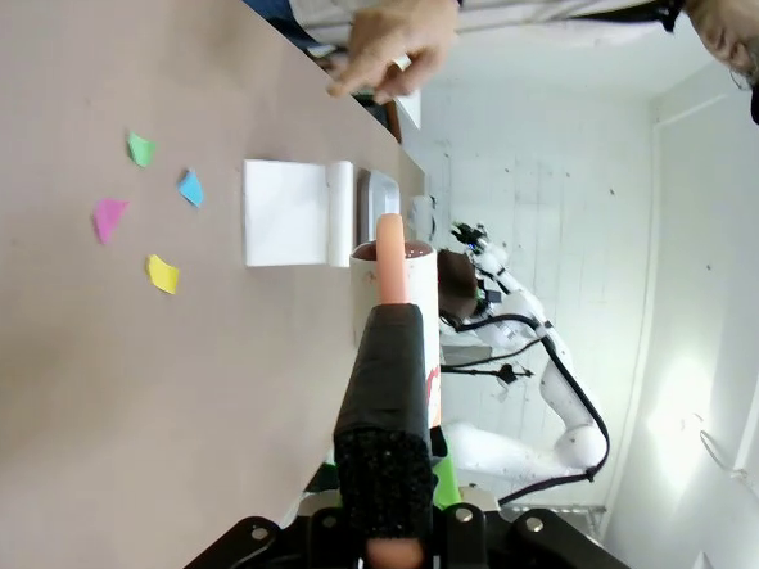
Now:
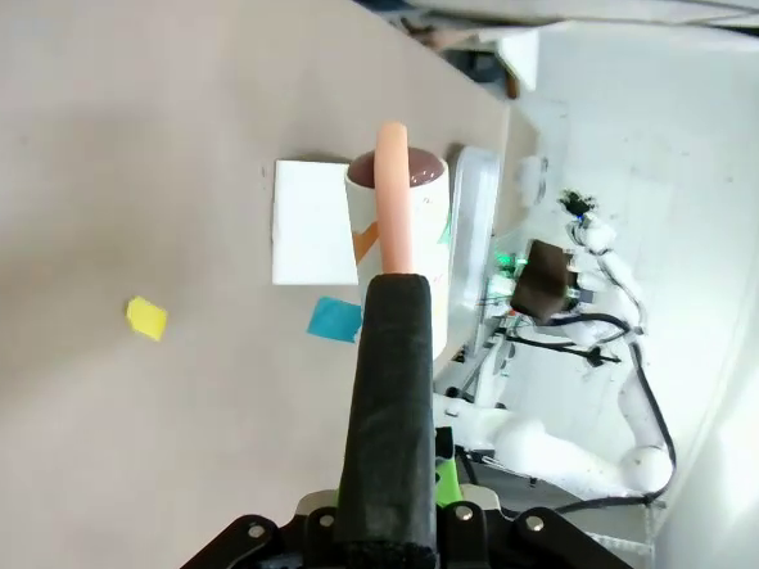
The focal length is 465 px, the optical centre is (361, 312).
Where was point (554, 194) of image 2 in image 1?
[444, 229]
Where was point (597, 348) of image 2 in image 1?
[508, 365]
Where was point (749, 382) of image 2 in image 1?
[662, 372]
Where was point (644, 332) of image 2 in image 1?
[553, 326]
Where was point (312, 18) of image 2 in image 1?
[265, 48]
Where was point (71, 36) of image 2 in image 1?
[120, 29]
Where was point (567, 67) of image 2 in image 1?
[447, 108]
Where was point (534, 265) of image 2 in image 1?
[443, 271]
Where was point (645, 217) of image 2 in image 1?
[536, 239]
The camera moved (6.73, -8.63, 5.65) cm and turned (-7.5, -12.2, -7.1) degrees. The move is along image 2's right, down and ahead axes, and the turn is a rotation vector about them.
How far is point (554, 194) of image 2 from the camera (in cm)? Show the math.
Same point in image 1: (444, 229)
Lens distortion: too large to triangulate
Depth by eye ≈ 358.5 cm
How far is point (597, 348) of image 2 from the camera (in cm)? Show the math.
Same point in image 1: (508, 365)
Lens distortion: too large to triangulate
Depth by eye ≈ 250.3 cm
